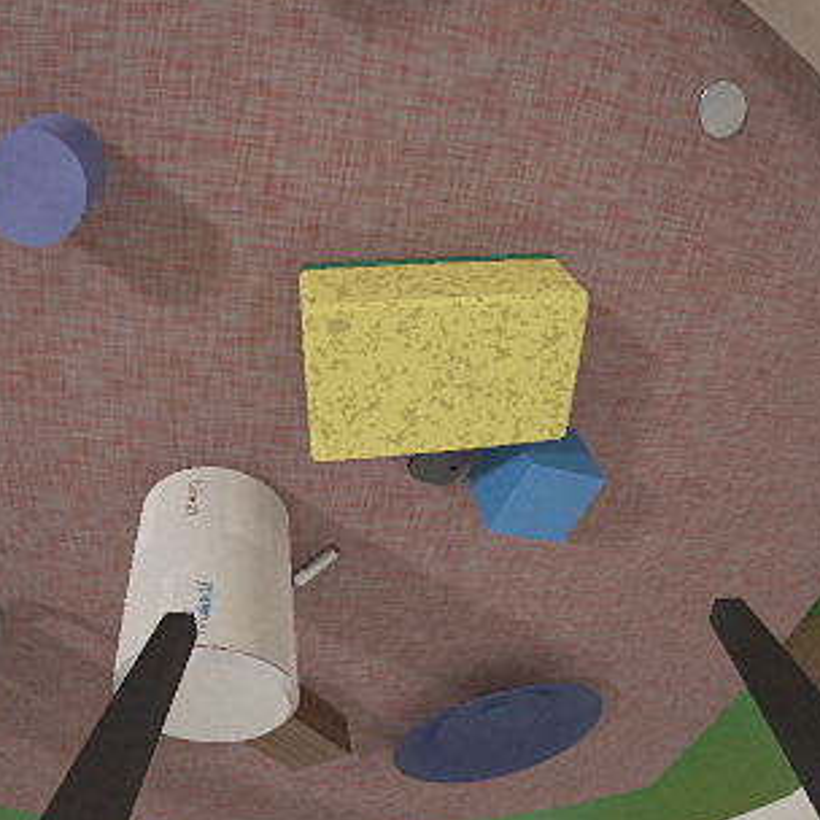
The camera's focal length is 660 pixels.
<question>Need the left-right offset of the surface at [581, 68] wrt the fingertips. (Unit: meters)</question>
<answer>right: 0.059 m</answer>
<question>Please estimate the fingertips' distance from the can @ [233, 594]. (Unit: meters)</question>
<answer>roughly 0.152 m</answer>
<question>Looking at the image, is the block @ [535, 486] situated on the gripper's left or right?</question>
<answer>right</answer>
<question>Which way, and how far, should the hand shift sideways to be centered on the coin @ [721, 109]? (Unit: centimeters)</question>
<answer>right: 12.7 cm</answer>
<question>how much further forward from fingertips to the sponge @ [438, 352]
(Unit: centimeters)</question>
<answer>roughly 13.8 cm</answer>
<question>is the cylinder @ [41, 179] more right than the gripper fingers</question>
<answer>no</answer>
